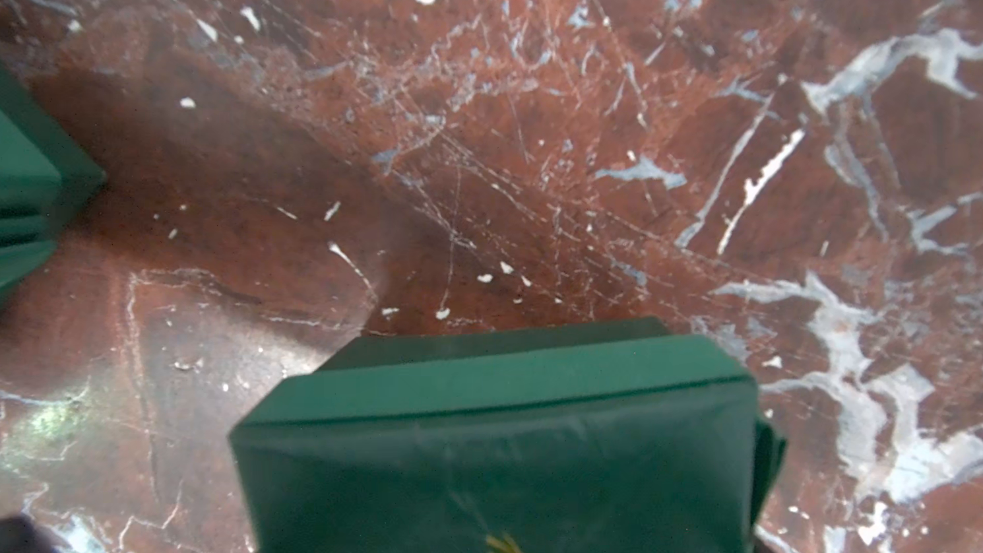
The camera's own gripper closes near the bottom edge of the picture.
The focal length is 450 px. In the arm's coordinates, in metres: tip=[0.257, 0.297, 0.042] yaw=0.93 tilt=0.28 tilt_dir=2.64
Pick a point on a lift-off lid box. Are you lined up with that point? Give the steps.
Lift-off lid box: pixel (494, 481)
Where the gripper would land: (513, 543)
Error right in the picture ≈ -0.002 m
Error up in the picture ≈ 0.026 m
Picture right, in the arm's axes = (cos(yaw), sin(yaw)) = (cos(0.93), sin(0.93)) = (0.598, 0.802)
Picture up, in the arm's axes = (-sin(yaw), cos(yaw)) = (-0.802, 0.598)
Move = error right · picture right + error up · picture up = -0.002 · (0.598, 0.802) + 0.026 · (-0.802, 0.598) = (-0.022, 0.014) m
Goal = tip + move = (0.257, 0.297) + (-0.022, 0.014) = (0.235, 0.311) m
Distance to move = √((-0.022)² + 0.014²) = 0.026 m
Lined up (within 0.02 m)? 0.026 ≥ 0.02, so no
